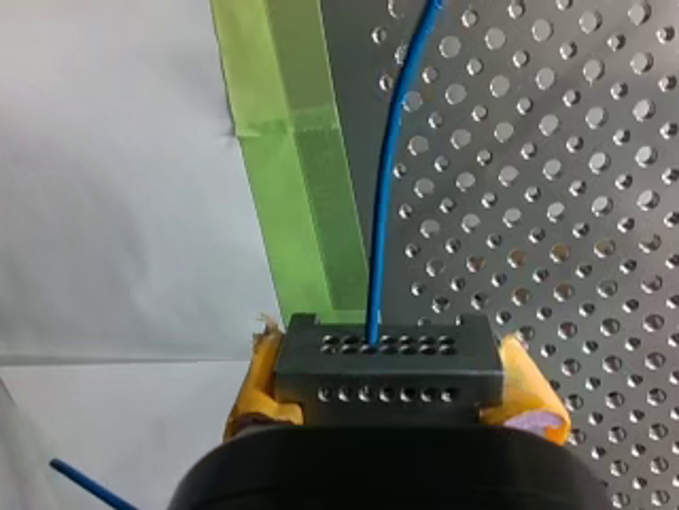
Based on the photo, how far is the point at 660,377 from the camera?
1.014 feet

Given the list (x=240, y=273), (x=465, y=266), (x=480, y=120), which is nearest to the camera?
(x=480, y=120)

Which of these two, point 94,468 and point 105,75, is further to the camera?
point 94,468

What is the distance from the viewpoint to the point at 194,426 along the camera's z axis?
0.376 metres

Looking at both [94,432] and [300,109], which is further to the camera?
[94,432]

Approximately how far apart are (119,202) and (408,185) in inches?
5.94

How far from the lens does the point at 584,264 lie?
11.90 inches

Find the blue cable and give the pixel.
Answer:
(382, 200)

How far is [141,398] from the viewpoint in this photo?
377 millimetres

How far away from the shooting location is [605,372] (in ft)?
1.029

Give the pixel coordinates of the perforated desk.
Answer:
(616,213)

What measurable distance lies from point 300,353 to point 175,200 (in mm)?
233

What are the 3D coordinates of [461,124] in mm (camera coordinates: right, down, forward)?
(56, -60, 293)

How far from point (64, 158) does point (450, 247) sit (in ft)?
0.664

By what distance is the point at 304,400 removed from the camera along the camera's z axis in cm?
11.4

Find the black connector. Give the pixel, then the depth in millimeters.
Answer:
(389, 368), 112 millimeters

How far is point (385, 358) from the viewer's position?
0.378ft

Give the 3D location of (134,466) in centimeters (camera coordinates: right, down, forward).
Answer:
(-12.5, 12.9, 39.8)

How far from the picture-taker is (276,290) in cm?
33.5

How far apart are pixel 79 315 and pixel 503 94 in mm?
259
